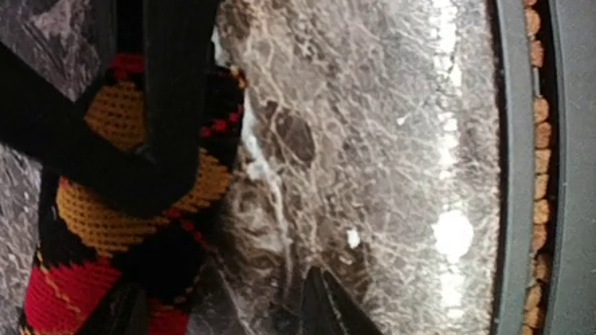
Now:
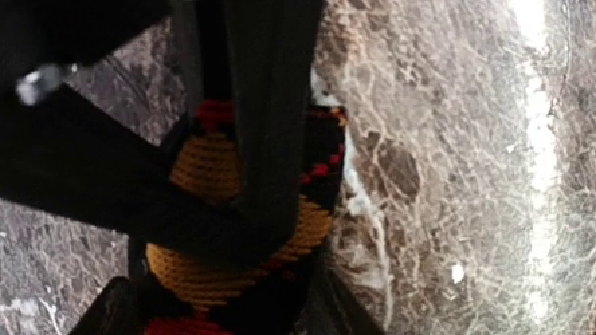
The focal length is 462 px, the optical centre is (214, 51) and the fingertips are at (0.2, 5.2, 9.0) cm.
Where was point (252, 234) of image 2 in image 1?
[156, 178]
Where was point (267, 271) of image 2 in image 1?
[168, 219]
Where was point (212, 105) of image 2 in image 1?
[124, 57]
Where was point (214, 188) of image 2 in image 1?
[121, 134]
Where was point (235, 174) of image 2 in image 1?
[142, 122]
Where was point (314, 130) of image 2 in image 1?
[215, 87]
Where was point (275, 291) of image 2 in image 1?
[175, 241]
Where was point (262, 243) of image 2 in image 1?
[164, 190]
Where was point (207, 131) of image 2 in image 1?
[118, 81]
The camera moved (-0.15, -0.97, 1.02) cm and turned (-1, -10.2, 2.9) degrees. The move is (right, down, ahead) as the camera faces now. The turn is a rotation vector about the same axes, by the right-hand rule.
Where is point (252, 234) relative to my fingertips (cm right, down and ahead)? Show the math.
Match in image 1: (156, 178)
Lens distortion: too large to triangulate
Depth by eye: about 8.1 cm
Right of the camera: about 0.7 cm
Down from the camera: about 3.4 cm
From the fingertips = (right, down, depth) - fingertips = (0.7, 3.4, 8.1) - (0.2, 5.2, 9.0) = (0.5, -1.8, -0.9) cm
Between the fingers? no
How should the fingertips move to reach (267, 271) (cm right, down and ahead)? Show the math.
Match in image 1: (168, 219)
Lens distortion: too large to triangulate
Depth by eye: about 8.6 cm
Right of the camera: about 1.1 cm
Down from the camera: about 4.5 cm
From the fingertips = (right, down, depth) - fingertips = (1.1, 4.5, 8.6) - (0.2, 5.2, 9.0) = (0.9, -0.7, -0.4) cm
Between the fingers? yes
